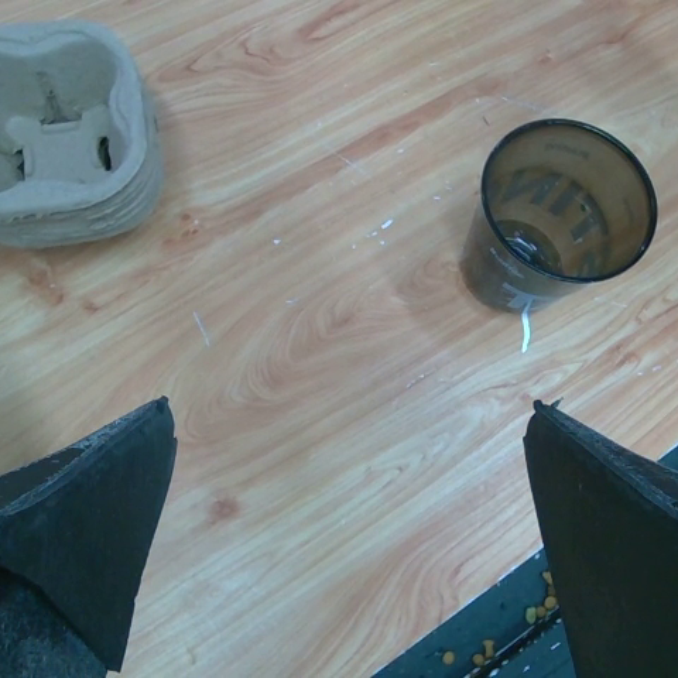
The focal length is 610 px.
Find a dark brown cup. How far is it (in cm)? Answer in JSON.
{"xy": [562, 229], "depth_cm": 36.8}
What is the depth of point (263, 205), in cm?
38.4
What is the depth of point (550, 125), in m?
0.307
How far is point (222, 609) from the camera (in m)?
0.320
